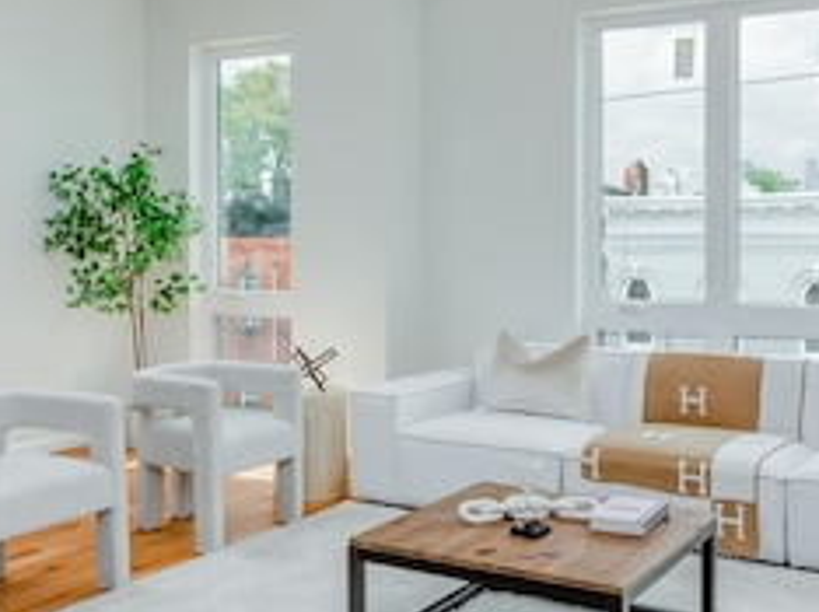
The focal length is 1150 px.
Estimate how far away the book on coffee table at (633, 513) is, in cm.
348.2
